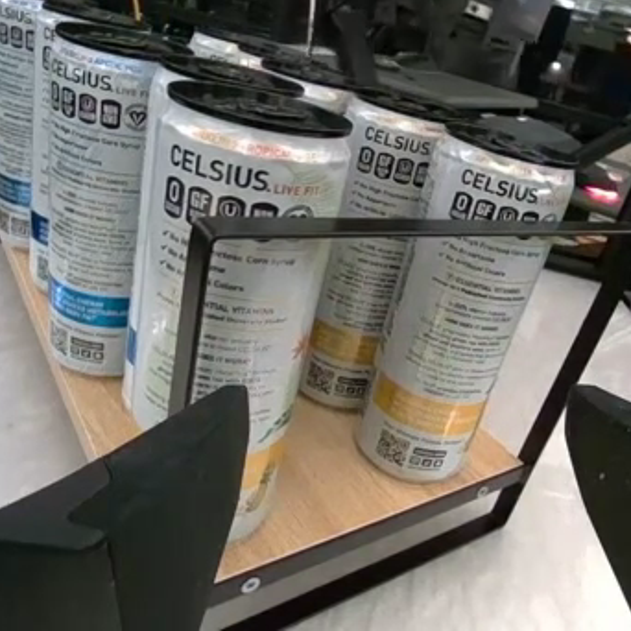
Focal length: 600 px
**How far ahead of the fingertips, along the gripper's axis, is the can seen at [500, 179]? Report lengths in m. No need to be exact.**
0.12 meters

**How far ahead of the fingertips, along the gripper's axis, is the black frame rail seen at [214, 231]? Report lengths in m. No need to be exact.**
0.04 meters

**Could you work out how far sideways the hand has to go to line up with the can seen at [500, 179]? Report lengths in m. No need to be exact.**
0.04 meters to the right

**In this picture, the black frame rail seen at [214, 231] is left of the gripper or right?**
Left

